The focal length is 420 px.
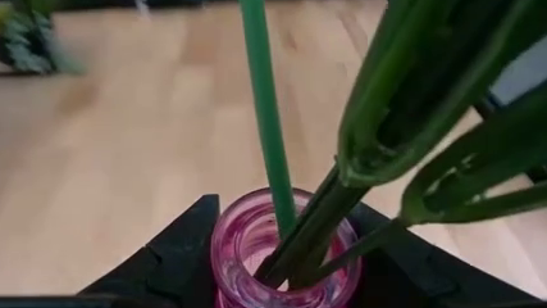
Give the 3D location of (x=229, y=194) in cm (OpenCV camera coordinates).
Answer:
(-3.9, 3.5, 36.4)

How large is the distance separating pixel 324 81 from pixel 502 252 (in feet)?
0.86

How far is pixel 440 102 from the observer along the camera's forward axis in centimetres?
5.2

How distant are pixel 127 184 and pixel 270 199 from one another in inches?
12.16

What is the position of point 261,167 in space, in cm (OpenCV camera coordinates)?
(-1.2, 1.2, 39.1)

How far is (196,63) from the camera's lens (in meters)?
0.54

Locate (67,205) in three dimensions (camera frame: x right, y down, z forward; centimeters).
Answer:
(-18.2, 4.6, 34.8)

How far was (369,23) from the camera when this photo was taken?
2.058 ft

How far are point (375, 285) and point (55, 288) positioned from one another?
0.934 feet

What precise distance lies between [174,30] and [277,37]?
0.16 m

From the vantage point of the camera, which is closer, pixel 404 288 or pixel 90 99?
pixel 404 288

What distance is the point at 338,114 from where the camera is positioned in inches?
17.89

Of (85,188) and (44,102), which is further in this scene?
(44,102)

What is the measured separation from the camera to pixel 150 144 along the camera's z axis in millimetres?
414

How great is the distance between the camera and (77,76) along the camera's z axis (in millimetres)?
513

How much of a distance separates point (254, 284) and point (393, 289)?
2.7 cm

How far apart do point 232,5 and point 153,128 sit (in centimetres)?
34.2

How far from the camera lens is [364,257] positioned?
85 mm

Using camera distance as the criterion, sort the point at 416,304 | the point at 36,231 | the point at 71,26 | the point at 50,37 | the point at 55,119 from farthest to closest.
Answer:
the point at 71,26 → the point at 50,37 → the point at 55,119 → the point at 36,231 → the point at 416,304

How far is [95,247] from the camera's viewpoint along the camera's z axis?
318mm

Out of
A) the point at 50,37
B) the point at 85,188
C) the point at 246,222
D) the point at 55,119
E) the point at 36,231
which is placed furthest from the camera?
the point at 50,37

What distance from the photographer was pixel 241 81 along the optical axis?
50.5 centimetres

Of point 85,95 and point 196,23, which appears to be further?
point 196,23
